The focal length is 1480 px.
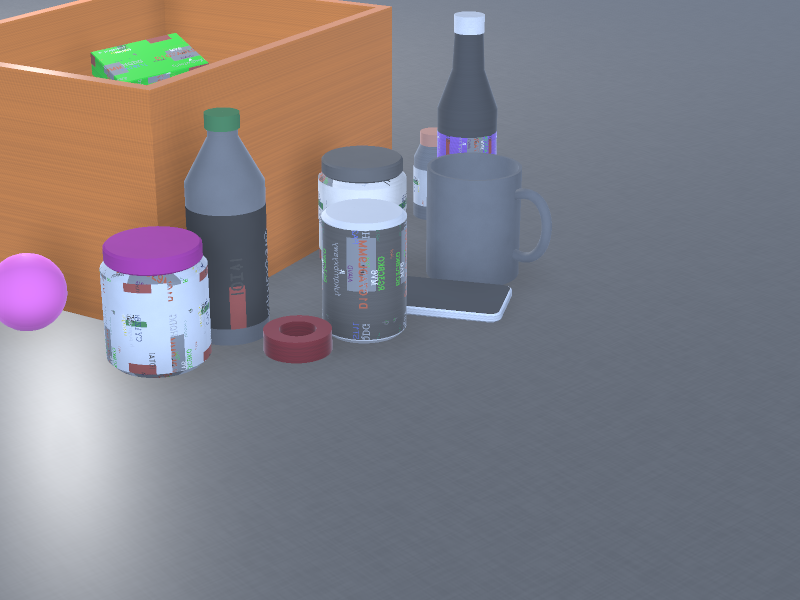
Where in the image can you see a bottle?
(230,229)

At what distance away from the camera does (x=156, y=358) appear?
47.33 inches

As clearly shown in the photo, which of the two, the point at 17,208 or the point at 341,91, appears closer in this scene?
the point at 17,208

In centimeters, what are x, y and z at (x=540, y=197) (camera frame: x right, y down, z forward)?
(13.1, -9.5, 137.5)

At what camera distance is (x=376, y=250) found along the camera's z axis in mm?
1246

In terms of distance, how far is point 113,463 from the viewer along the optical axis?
108.1cm

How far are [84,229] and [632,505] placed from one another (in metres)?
0.554

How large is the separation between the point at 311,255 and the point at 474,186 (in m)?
0.205

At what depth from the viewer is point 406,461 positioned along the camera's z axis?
3.563ft

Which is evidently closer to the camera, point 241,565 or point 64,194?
point 241,565

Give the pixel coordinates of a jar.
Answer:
(155,301)

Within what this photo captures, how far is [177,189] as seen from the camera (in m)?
1.268

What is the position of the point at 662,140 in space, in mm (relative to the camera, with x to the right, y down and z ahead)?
(330, -201, 1860)

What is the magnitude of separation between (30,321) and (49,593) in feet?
1.306

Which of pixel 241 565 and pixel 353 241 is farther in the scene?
pixel 353 241

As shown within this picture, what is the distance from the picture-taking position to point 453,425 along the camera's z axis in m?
1.139

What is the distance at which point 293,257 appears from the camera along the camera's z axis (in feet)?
4.777

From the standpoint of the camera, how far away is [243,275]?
1.255 meters

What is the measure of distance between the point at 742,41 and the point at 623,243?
0.996 meters
